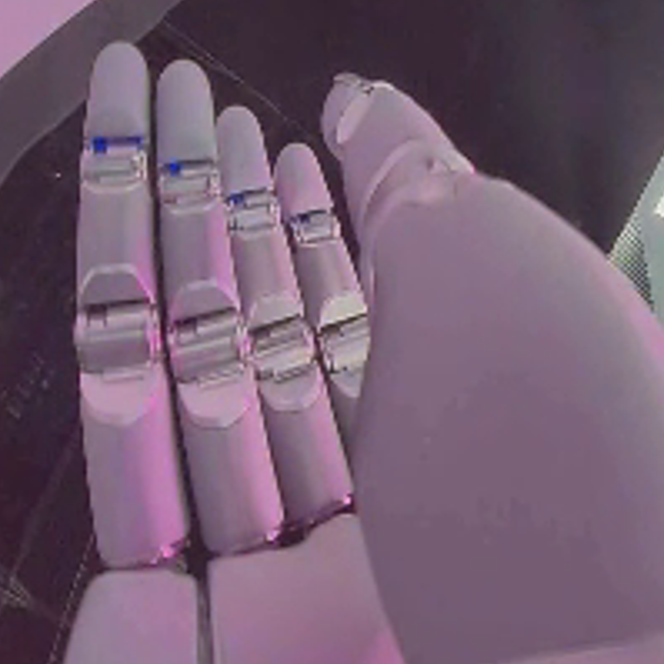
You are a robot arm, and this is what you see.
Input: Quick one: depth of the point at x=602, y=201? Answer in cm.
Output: 100.7 cm
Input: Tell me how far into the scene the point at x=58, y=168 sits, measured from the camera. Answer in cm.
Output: 77.2 cm
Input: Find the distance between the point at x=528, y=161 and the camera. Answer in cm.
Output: 95.9 cm
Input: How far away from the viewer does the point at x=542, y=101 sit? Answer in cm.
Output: 87.5 cm
